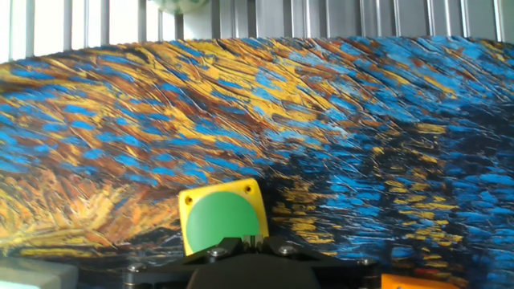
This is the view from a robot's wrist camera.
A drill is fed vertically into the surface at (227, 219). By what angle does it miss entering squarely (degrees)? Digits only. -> 1
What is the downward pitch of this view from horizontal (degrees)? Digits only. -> 85
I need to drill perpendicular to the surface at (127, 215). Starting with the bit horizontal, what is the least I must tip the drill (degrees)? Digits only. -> 90
